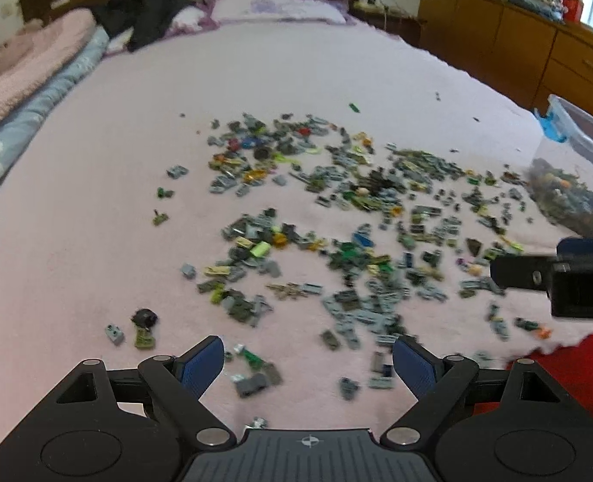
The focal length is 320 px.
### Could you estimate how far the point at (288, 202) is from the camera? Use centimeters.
34.4

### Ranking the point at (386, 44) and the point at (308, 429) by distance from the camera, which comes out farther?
point at (386, 44)

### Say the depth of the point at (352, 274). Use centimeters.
27.5

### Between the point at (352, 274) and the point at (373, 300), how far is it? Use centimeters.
2.9

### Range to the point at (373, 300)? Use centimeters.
26.2

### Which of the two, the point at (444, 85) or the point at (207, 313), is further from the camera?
point at (444, 85)

